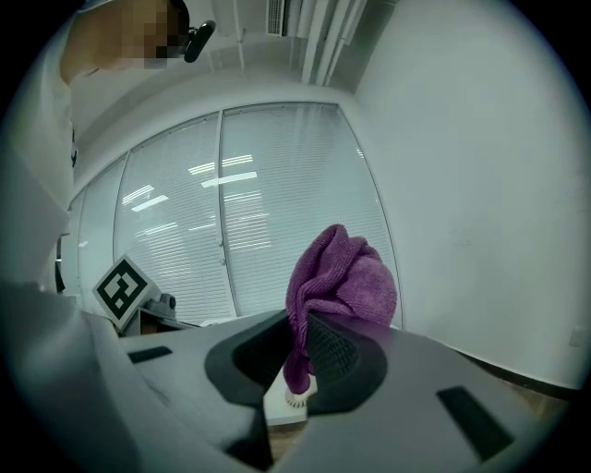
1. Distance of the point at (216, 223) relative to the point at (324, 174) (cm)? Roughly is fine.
Close to 78 centimeters.
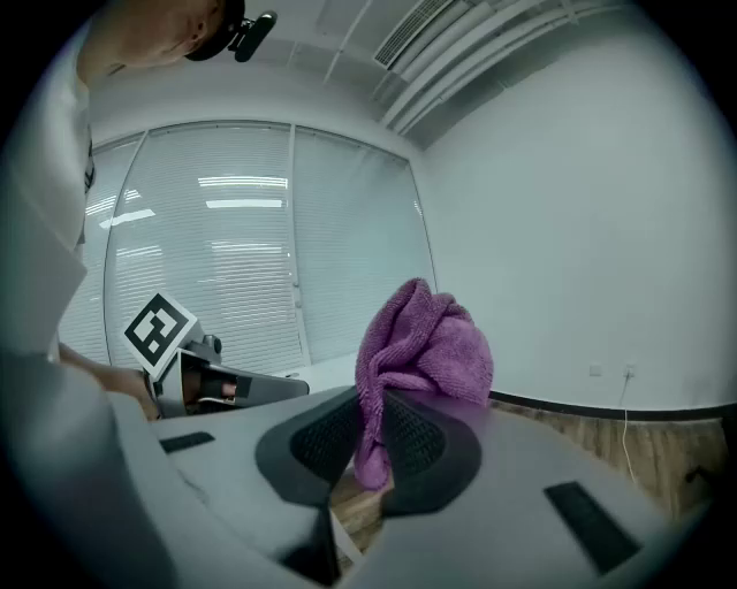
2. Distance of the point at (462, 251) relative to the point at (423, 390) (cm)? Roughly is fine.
Close to 149 centimeters.
